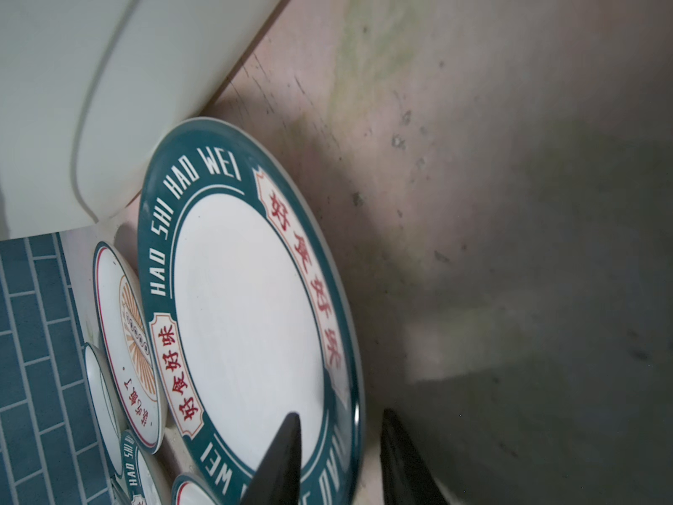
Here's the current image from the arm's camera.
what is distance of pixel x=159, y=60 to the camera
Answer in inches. 3.7
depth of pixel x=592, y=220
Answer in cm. 5.7
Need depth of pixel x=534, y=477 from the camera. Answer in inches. 2.7
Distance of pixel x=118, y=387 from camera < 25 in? Yes
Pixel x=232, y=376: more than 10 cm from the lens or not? Yes
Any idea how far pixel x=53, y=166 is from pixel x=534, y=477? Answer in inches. 8.0
